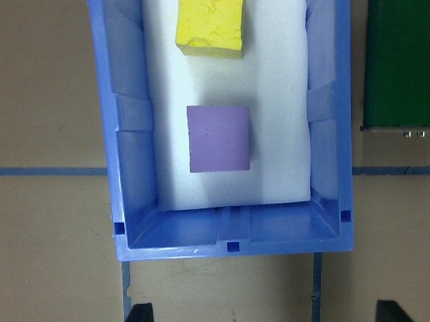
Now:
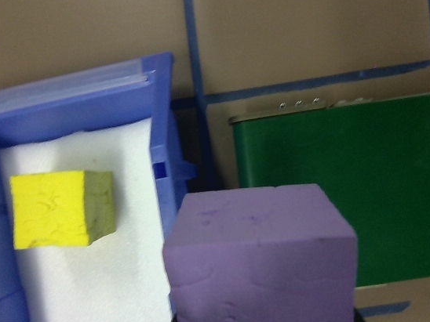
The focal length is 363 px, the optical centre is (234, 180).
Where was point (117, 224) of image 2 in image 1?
[244, 53]
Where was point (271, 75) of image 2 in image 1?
out of view
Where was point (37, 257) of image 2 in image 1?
[166, 73]
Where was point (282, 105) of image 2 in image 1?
out of view
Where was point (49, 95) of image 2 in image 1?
out of view
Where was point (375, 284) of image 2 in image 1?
out of view
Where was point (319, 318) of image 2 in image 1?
moved
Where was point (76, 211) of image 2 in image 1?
[234, 17]
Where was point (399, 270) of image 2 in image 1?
out of view
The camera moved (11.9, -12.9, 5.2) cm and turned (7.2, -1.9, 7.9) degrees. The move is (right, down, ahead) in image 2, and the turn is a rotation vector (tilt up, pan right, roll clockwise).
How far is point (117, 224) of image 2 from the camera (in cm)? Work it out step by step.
In image 1: (244, 53)
Lens distortion: small
With the camera's turn undone = (244, 53) rotated by (-7.2, 1.9, -7.9) degrees = (242, 101)
Shift in x = 242 − 117 = 125 px
Pixels from centre = 242 − 234 = 8 px
Depth = (focal length × move right − pixels from centre × move ahead) / shift = (363 × 11.9 − 8 × 5.2) / 125 = (4319.7 − 41.6) / 125 = 4278.1 / 125 = 34.2 cm
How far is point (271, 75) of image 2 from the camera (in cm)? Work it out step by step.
In image 1: out of view, so can't triangulate
Estimated depth ≈ 36.9 cm
